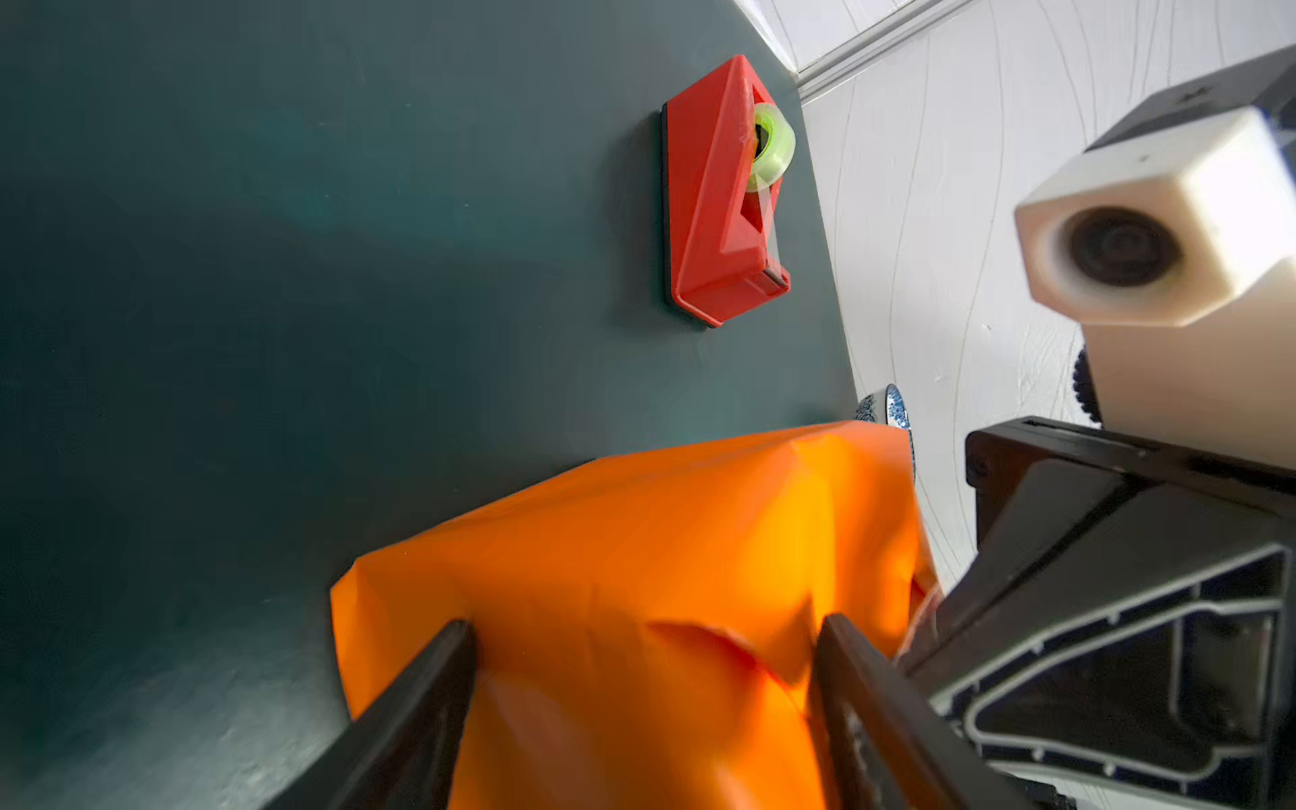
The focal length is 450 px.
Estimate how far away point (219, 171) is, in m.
0.132
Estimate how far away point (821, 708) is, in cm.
8.7
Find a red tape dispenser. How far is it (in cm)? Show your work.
Location: (731, 139)
Endpoints: (665, 191), (779, 190)
Size in pixels = √((779 - 665)² + (191 - 190)²) = 114 px
True size ≈ 7.8 cm
Depth = focal length · true size / size in pixels = 450 · 7.8 / 114 = 30.8 cm
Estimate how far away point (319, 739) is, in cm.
12.8
